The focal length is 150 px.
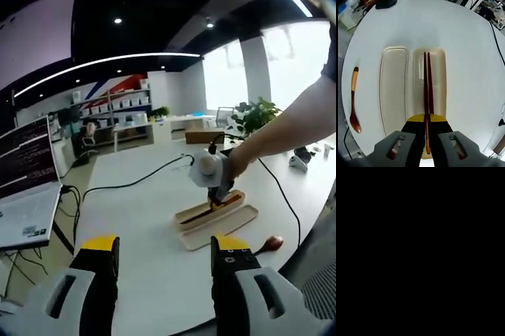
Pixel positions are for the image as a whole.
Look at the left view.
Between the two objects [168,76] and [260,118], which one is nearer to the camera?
[260,118]

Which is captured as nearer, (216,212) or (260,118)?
(216,212)

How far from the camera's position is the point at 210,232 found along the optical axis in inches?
13.43

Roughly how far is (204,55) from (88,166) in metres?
4.727

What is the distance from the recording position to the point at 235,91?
3027mm

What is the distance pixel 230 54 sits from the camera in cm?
267.1

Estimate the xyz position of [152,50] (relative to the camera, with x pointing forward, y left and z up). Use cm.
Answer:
(345.7, 48.6, 357.0)

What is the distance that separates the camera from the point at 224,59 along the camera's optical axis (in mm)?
2949

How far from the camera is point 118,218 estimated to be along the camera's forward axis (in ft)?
1.413

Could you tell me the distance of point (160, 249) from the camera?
12.35 inches

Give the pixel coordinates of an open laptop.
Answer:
[23, 189]

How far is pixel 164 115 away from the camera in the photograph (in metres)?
3.365

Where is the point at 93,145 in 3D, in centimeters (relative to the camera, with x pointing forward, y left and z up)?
(408.6, 227.6, 69.6)

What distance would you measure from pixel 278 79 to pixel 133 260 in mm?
3118

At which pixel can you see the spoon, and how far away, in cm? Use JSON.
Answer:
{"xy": [270, 245], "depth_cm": 24.6}

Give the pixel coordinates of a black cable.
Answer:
(134, 183)

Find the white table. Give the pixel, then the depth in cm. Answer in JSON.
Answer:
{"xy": [140, 210], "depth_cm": 46.4}

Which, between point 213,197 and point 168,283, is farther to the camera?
point 213,197

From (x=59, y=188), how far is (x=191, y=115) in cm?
366.8

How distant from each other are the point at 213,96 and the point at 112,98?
353.2 centimetres

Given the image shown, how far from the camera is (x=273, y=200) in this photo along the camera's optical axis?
0.398 m

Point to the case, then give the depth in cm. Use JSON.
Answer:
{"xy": [209, 211], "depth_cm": 40.1}
